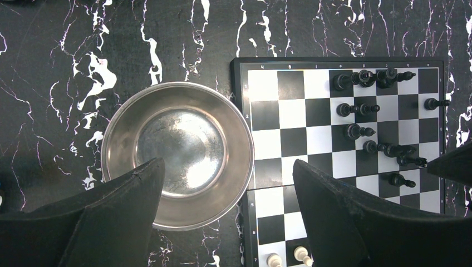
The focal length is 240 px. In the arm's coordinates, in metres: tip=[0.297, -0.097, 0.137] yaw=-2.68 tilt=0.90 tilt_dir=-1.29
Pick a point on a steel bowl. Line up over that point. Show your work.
Steel bowl: pixel (177, 123)
Spot straight below the gripper: (205, 152)
Error right in the picture ≈ -0.030 m
Error up in the picture ≈ 0.030 m
Picture right, in the arm's axes = (cos(yaw), sin(yaw)) = (cos(-2.68), sin(-2.68)) = (-0.895, -0.445)
Picture up, in the arm's axes = (-sin(yaw), cos(yaw)) = (0.445, -0.895)
Move = error right * picture right + error up * picture up = -0.030 * (-0.895, -0.445) + 0.030 * (0.445, -0.895) = (0.040, -0.013) m
Goal = tip + move = (0.297, -0.097) + (0.040, -0.013) = (0.337, -0.110) m
Length of the move = sqrt(0.040^2 + (-0.013)^2) = 0.042 m
Lined up already (within 0.02 m)? 0.042 >= 0.02, so no
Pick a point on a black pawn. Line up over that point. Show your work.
Black pawn: pixel (431, 103)
Spot straight below the gripper: (205, 152)
Error right in the picture ≈ 0.281 m
Error up in the picture ≈ 0.060 m
Picture right, in the arm's axes = (cos(yaw), sin(yaw)) = (cos(-2.68), sin(-2.68)) = (-0.895, -0.445)
Picture up, in the arm's axes = (-sin(yaw), cos(yaw)) = (0.445, -0.895)
Move = error right * picture right + error up * picture up = 0.281 * (-0.895, -0.445) + 0.060 * (0.445, -0.895) = (-0.225, -0.179) m
Goal = tip + move = (0.297, -0.097) + (-0.225, -0.179) = (0.072, -0.276) m
Length of the move = sqrt((-0.225)^2 + (-0.179)^2) = 0.288 m
Lined up already (within 0.02 m)? 0.288 >= 0.02, so no
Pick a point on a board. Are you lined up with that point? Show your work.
Board: pixel (287, 99)
Spot straight below the gripper: (205, 152)
Error right in the picture ≈ 0.088 m
Error up in the picture ≈ 0.058 m
Picture right, in the arm's axes = (cos(yaw), sin(yaw)) = (cos(-2.68), sin(-2.68)) = (-0.895, -0.445)
Picture up, in the arm's axes = (-sin(yaw), cos(yaw)) = (0.445, -0.895)
Move = error right * picture right + error up * picture up = 0.088 * (-0.895, -0.445) + 0.058 * (0.445, -0.895) = (-0.053, -0.091) m
Goal = tip + move = (0.297, -0.097) + (-0.053, -0.091) = (0.244, -0.188) m
Length of the move = sqrt((-0.053)^2 + (-0.091)^2) = 0.105 m
Lined up (within 0.02 m)? 0.105 >= 0.02, so no
